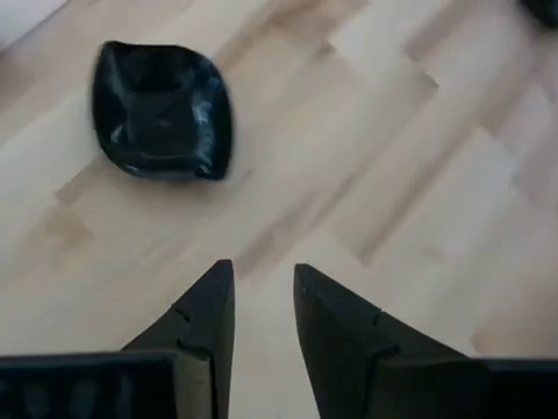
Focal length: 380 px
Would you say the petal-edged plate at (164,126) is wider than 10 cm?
No.

